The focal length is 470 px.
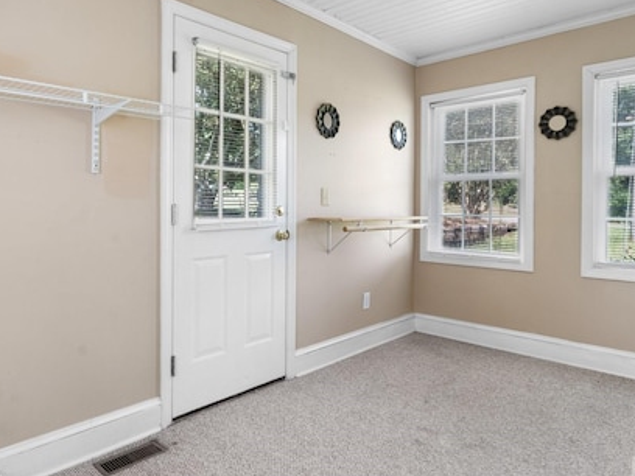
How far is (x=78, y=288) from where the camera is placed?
6.69 feet

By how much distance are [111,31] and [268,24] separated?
1.07 metres

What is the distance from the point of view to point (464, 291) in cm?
403

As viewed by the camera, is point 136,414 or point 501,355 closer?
point 136,414

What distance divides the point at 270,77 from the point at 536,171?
2140 mm

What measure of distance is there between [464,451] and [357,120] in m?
2.35

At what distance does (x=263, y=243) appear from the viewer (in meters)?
2.91

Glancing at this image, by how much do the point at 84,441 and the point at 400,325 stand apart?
269 centimetres

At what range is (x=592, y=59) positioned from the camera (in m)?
3.32

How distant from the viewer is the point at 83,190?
2.03 meters

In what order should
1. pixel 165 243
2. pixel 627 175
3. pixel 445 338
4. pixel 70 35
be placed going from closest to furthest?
pixel 70 35, pixel 165 243, pixel 627 175, pixel 445 338

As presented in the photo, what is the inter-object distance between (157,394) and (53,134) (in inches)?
52.9

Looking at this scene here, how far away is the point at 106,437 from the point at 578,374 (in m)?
2.96

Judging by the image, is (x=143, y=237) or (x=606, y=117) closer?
(x=143, y=237)

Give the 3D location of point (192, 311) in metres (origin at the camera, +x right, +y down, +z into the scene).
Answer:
(-0.68, 0.39, 2.51)

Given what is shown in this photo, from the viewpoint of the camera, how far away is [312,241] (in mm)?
3265

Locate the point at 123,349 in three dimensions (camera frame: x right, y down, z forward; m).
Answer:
(-0.93, 0.53, 2.23)

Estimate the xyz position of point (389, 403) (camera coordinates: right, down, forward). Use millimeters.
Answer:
(408, 945, 2775)

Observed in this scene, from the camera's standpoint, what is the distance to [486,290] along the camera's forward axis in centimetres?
391

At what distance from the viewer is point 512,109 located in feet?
12.4

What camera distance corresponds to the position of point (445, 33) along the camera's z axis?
3.61 m

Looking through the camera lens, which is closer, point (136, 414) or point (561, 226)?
point (136, 414)

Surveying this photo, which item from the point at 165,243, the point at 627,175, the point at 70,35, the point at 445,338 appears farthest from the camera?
the point at 445,338
